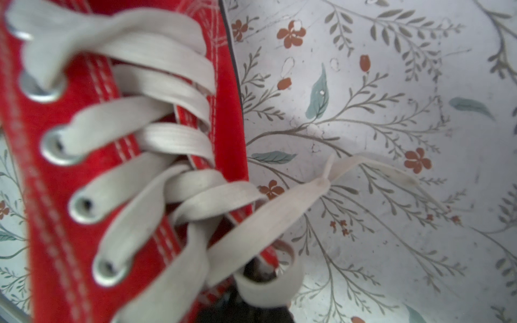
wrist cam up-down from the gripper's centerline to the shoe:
up: 3 in
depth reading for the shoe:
2 in
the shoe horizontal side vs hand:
left
